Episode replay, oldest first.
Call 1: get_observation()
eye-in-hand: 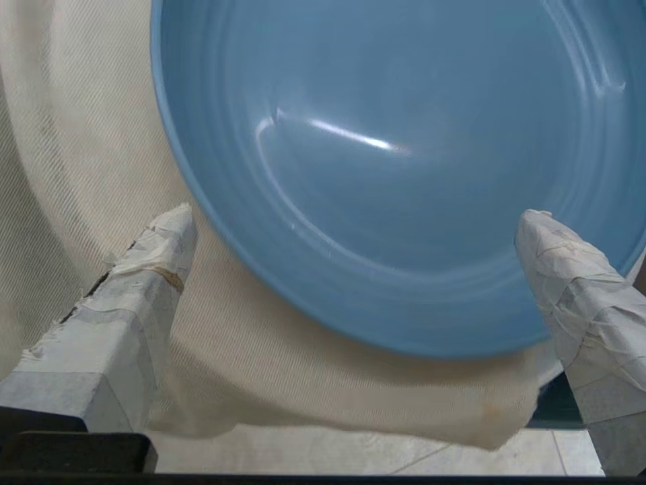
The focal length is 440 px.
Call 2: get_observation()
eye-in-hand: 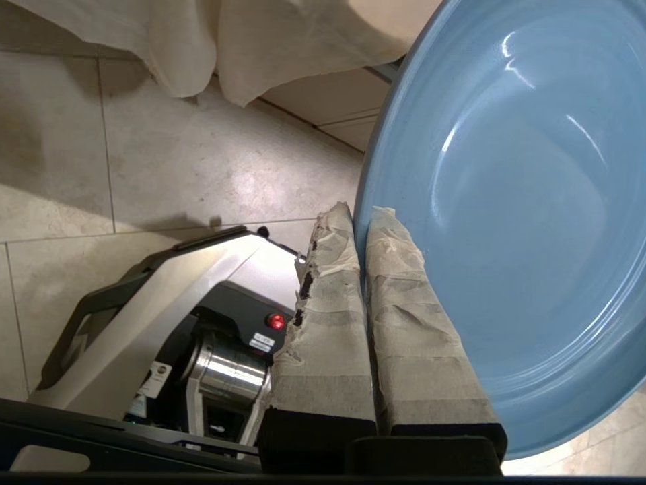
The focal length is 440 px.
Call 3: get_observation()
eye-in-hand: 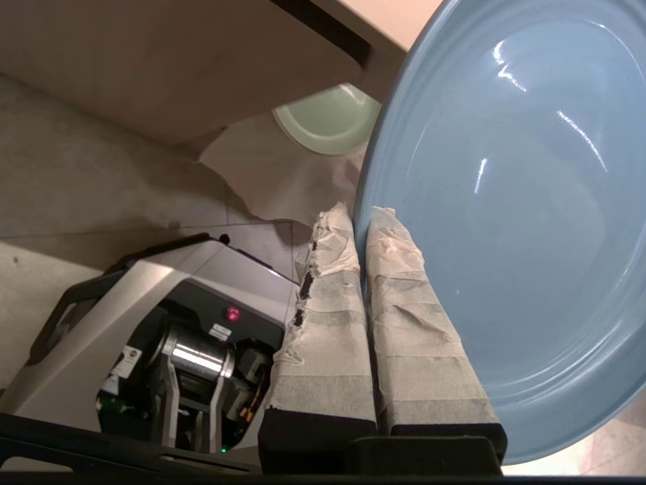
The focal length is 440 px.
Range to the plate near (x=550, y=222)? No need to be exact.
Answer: about 175 millimeters
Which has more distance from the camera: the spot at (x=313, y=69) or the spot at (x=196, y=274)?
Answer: the spot at (x=196, y=274)
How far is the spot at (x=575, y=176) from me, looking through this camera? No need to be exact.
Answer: about 174 millimeters
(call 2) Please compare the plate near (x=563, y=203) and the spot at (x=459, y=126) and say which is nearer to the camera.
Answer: the spot at (x=459, y=126)
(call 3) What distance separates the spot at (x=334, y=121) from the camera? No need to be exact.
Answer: about 673 millimeters
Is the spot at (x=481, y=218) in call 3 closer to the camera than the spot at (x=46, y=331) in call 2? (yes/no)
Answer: yes
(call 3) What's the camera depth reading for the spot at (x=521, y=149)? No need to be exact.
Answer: about 163 millimeters
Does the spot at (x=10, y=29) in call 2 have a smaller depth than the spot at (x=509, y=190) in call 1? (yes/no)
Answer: no
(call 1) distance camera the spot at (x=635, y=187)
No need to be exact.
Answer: about 173 millimeters
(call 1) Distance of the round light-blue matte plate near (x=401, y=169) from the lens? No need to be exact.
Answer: about 166 millimeters
